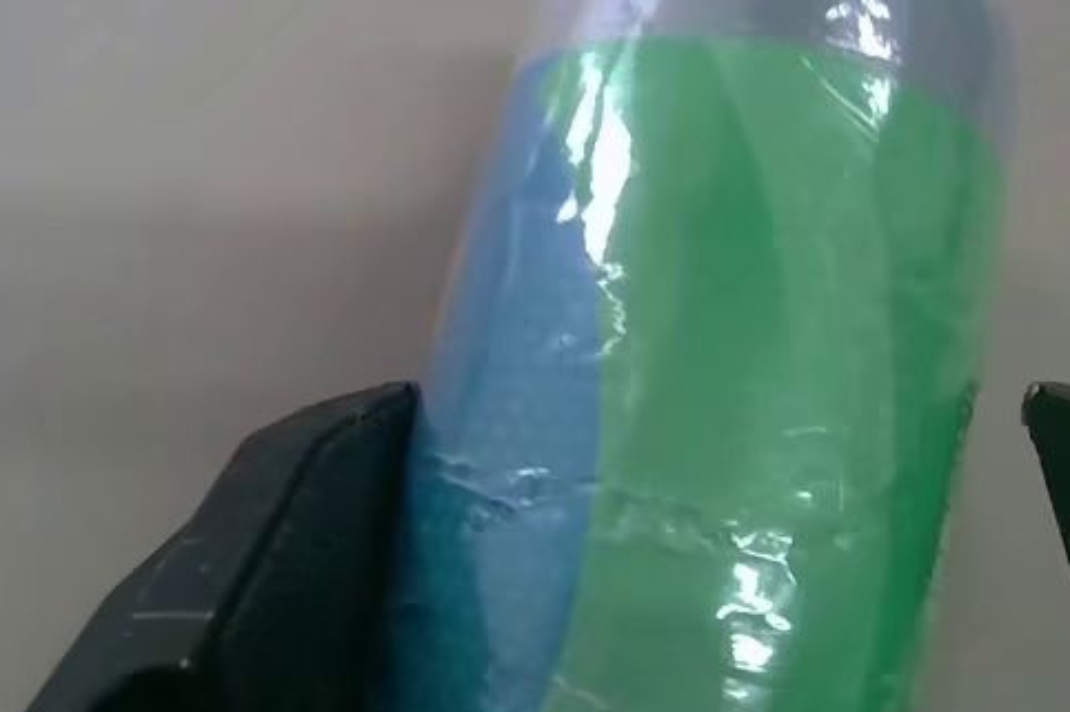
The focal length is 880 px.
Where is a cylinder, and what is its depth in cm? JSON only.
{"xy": [720, 466], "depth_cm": 7.0}
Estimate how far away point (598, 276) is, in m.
0.076
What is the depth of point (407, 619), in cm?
7.7
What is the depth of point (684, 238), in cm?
7.5
